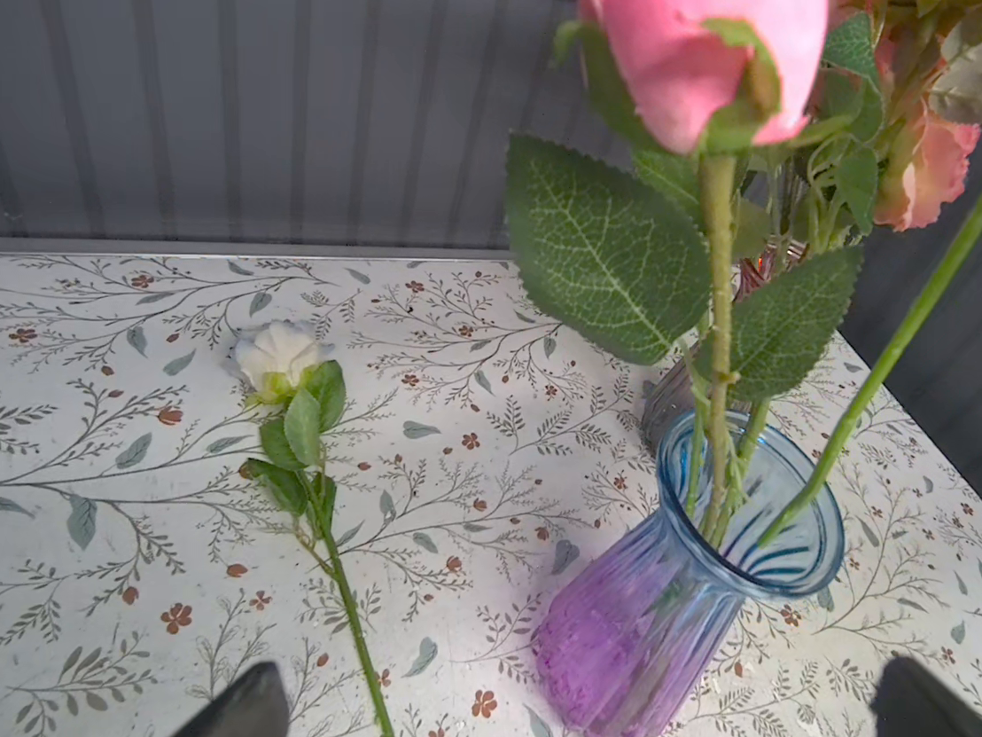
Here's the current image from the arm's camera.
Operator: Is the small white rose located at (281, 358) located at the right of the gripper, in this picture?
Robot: no
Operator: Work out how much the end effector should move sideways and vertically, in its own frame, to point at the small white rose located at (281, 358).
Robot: 22.7 centimeters to the left, then 12.4 centimeters down.
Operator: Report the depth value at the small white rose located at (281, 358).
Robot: 46.2 centimeters.
